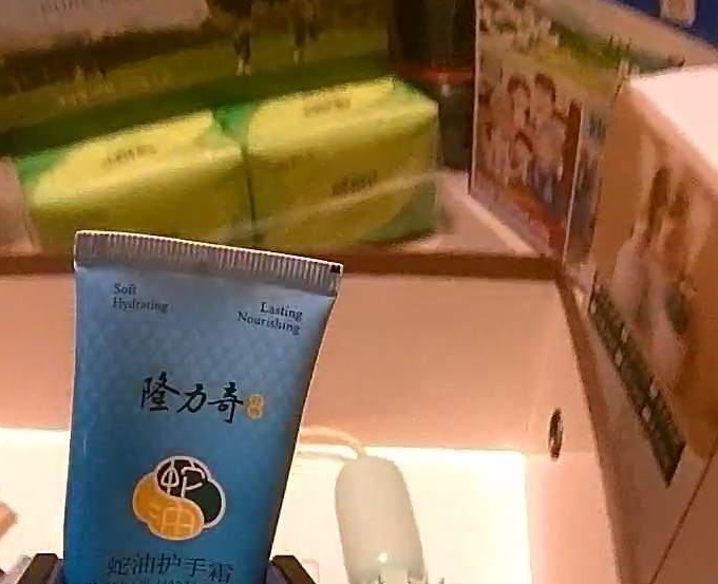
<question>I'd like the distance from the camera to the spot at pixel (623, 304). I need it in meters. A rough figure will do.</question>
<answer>0.33</answer>
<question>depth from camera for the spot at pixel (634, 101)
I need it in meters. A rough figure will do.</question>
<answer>0.30</answer>
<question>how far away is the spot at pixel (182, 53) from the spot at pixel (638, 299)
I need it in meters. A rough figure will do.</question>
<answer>0.31</answer>
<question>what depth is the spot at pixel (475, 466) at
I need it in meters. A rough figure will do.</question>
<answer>0.38</answer>
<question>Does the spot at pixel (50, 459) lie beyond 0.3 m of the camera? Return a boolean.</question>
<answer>True</answer>
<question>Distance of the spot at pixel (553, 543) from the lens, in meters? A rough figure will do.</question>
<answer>0.30</answer>
